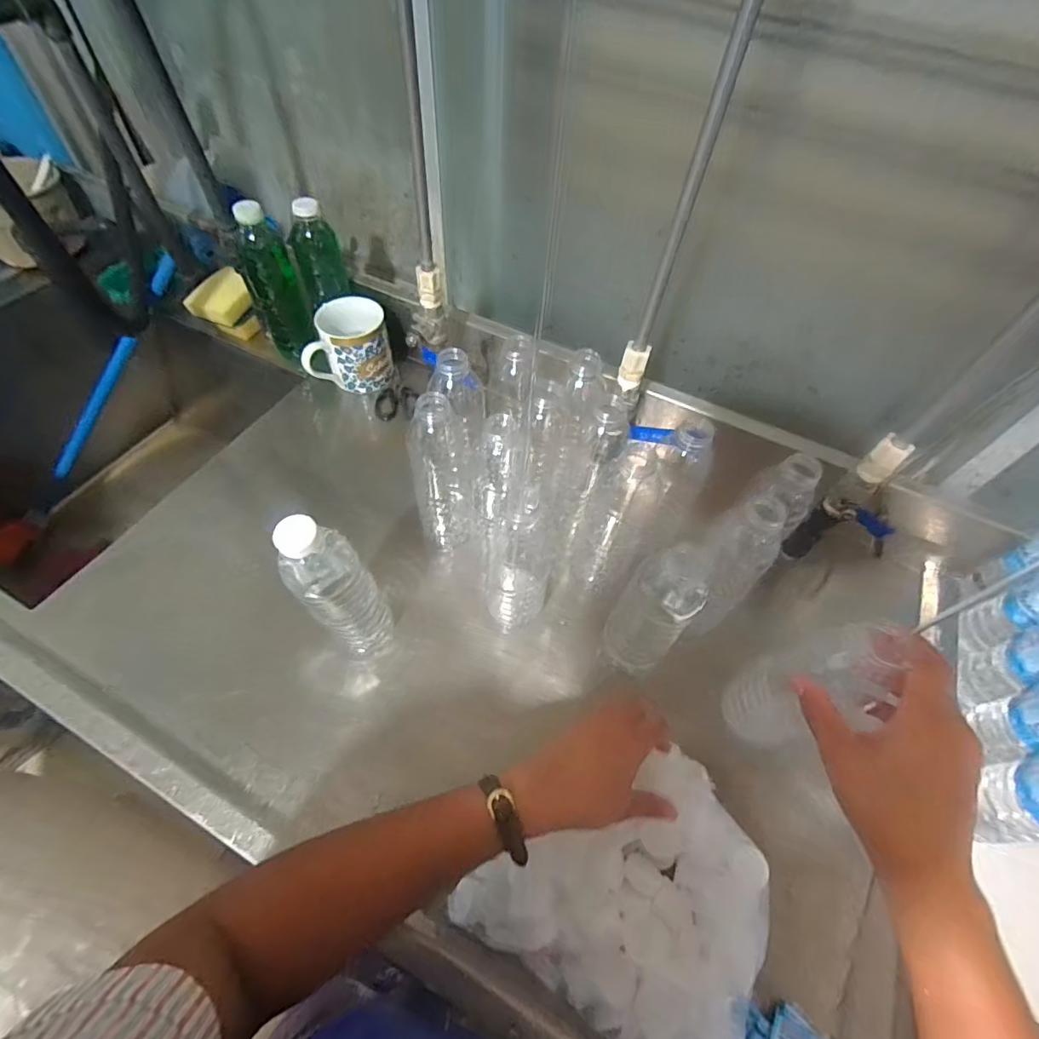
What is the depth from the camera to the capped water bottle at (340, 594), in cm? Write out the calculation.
Opposite edges: (277, 522), (389, 643)
Physical size across the view ≈ 14.9 cm
Size in the image = √((389 - 277)² + (643 - 522)²) = 165 px
Focal length ≈ 500 px
Depth = focal length × physical size / size in the image = 500 × 14.9 / 165 = 45.2 cm
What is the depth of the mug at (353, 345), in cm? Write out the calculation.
Opposite edges: (350, 295), (350, 393)
Physical size across the view ≈ 13.8 cm
Size in the image = 393 - 295 = 98 px
Depth = focal length × physical size / size in the image = 500 × 13.8 / 98 = 70.4 cm
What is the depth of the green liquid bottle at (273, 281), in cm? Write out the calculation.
Opposite edges: (237, 201), (298, 362)
Physical size across the view ≈ 23.5 cm
Size in the image = √((298 - 237)² + (362 - 201)²) = 172 px
Depth = focal length × physical size / size in the image = 500 × 23.5 / 172 = 68.3 cm
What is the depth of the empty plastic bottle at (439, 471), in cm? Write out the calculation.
Opposite edges: (428, 391), (451, 550)
Physical size across the view ≈ 17.0 cm
Size in the image = √((451 - 428)² + (550 - 391)²) = 161 px
Depth = focal length × physical size / size in the image = 500 × 17.0 / 161 = 52.8 cm
